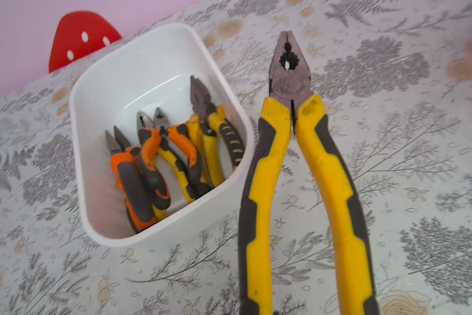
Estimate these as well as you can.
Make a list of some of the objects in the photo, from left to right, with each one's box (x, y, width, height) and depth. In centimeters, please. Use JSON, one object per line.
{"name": "white plastic bin", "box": [70, 24, 184, 223], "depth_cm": 32.2}
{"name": "orange and black pliers", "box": [105, 131, 52, 102], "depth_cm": 20.4}
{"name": "orange and black pliers", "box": [136, 108, 75, 95], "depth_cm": 26.5}

